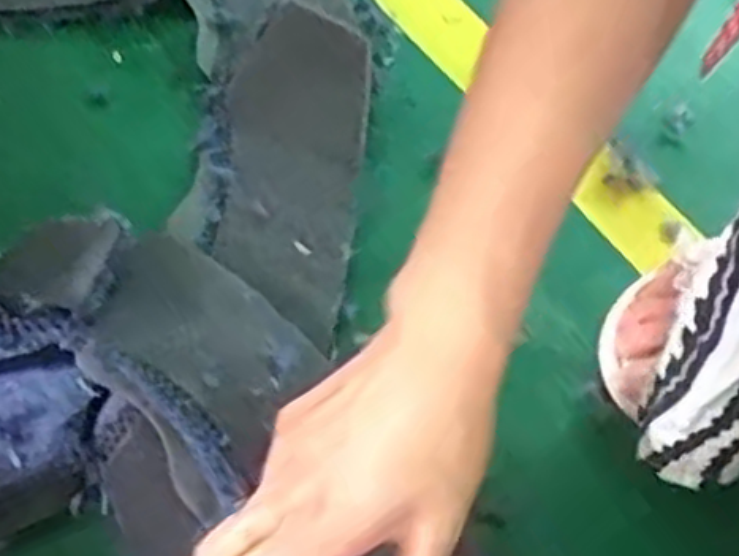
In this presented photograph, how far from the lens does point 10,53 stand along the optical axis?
594 mm

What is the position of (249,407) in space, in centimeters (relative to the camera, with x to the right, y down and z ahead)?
(-5.4, 5.9, 45.5)

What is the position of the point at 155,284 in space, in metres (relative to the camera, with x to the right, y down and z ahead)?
(-0.103, 0.003, 0.490)

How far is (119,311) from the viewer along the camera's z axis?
0.469 m

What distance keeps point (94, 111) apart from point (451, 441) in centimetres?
33.7

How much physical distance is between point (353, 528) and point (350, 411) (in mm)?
44

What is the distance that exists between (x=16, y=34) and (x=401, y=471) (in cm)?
38.0

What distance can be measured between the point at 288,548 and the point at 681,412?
156mm

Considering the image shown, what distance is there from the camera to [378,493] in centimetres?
36.4

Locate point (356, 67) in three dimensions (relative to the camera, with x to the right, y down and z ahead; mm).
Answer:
(-7, -114, 561)

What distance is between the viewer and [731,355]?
0.334 meters

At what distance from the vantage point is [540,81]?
1.175 feet

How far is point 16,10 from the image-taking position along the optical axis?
592mm

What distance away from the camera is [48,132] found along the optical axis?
59.9 cm

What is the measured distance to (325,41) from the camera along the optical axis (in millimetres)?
562

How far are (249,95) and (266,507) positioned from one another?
0.848ft

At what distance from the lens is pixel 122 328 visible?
462 millimetres
